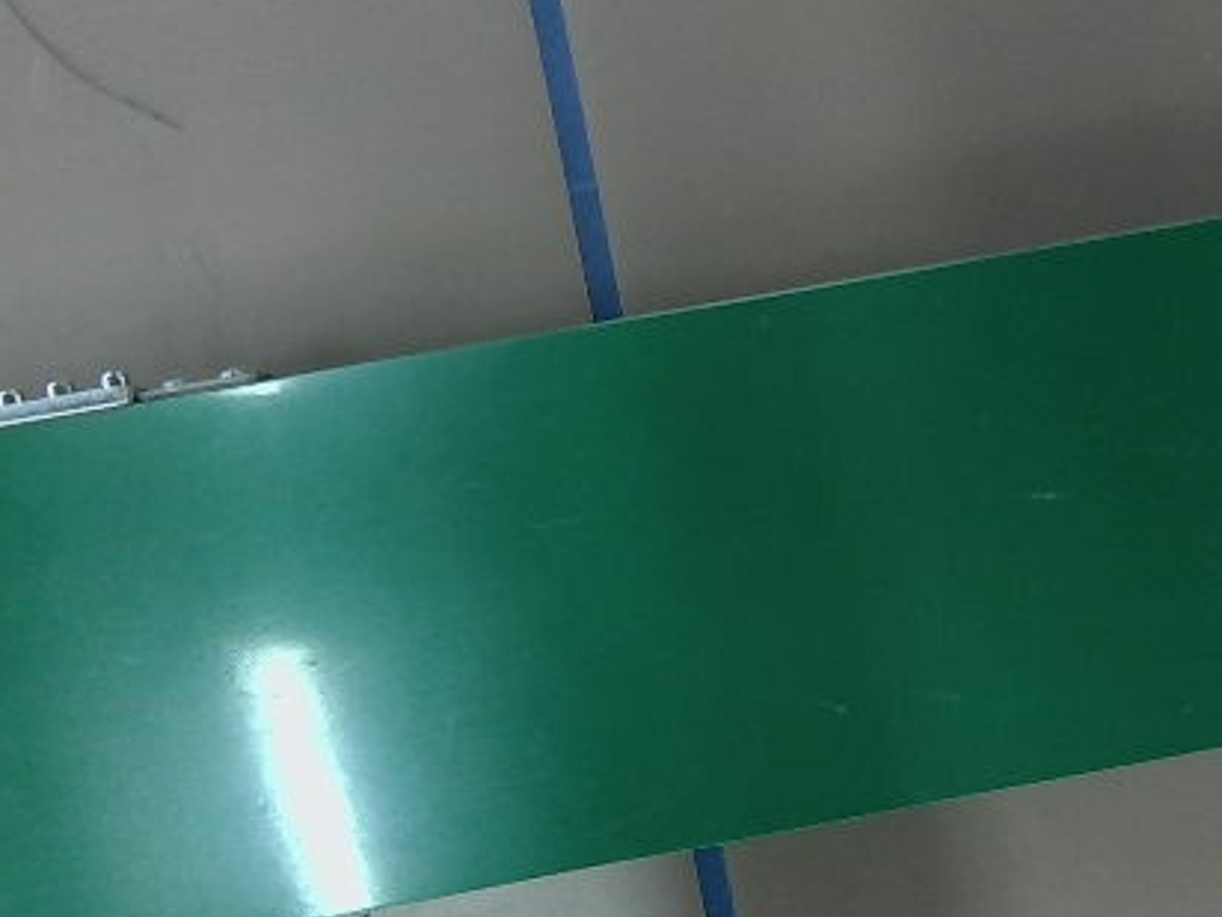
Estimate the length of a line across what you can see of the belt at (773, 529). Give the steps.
Real size: about 14.8 cm
Endpoints: (737, 305), (821, 823)
Size in pixels = sqrt((821 - 737)^2 + (823 - 305)^2) = 525 px
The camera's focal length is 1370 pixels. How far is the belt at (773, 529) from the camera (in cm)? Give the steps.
Distance = focal length * real size / size in pixels = 1370 * 14.8 / 525 = 38.6 cm
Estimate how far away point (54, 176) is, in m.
0.432
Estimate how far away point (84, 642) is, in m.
0.374
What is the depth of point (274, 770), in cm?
38.0
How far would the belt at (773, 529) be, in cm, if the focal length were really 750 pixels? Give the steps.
Distance = focal length * real size / size in pixels = 750 * 14.8 / 525 = 21.1 cm
